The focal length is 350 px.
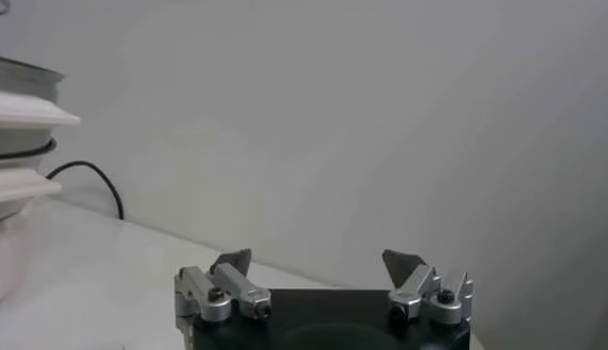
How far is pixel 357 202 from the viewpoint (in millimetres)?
528

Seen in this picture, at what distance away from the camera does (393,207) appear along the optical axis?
52.0cm

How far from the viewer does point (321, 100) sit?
1.730 ft

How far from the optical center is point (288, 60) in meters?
0.532

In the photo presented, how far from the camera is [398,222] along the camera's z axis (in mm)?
520

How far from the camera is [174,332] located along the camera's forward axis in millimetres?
351

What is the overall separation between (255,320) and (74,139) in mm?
606

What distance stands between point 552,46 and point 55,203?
2.635 feet

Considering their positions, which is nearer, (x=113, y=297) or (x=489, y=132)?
(x=113, y=297)

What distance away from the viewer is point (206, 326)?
0.448 feet

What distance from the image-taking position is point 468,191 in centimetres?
49.9

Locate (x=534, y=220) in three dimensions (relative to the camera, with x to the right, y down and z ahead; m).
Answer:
(0.326, 0.063, 0.488)

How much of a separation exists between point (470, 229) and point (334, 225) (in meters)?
0.199

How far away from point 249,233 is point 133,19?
397mm

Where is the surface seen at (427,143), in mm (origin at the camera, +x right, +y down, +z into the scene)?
(179, -46, 504)

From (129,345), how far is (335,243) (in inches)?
12.16

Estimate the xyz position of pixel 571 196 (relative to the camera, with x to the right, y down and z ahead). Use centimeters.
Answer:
(37.0, 3.0, 47.7)

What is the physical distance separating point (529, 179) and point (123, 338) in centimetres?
53.2

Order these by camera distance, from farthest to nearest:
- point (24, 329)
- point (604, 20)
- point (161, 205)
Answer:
point (161, 205)
point (604, 20)
point (24, 329)

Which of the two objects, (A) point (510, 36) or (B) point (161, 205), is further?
(B) point (161, 205)

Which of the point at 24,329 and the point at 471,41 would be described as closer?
the point at 24,329

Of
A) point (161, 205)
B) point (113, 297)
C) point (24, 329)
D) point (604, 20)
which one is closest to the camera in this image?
point (24, 329)

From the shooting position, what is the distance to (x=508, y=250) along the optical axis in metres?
0.498
